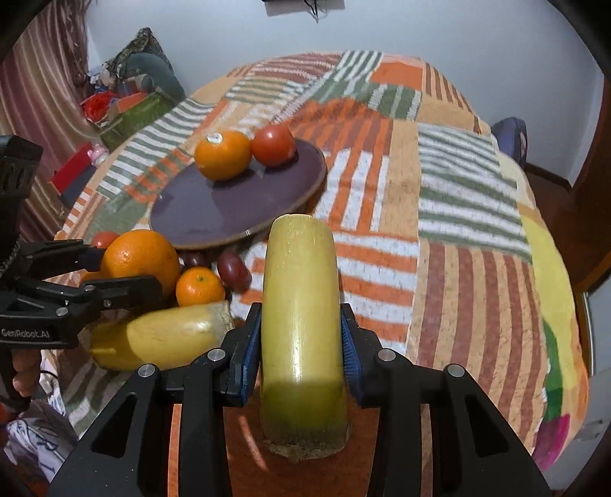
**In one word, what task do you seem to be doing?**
Sorting

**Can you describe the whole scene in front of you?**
A table or similar surface is covered with a patchwork cloth of striped and plain patches, with a dark purple plate and various round and long fruits or vegetables on it. A long yellow item is between my gripper's fingers, and another black gripper is visible on the left. A pale wall, a curtain and a pile of clutter are in the background.

**What's the distance from my viewpoint to the spot at pixel column 330, row 257? I need it in millimetres. No need to be exact.**
Its depth is about 112 millimetres.

**Tell me the distance from the camera to the large orange @ column 139, row 256. I need it in millimetres. No need to be exact.**
It's about 126 millimetres away.

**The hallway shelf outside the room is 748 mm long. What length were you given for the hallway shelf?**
748 mm

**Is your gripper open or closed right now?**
It is partly open, with its fingers on either side of a long yellow item.

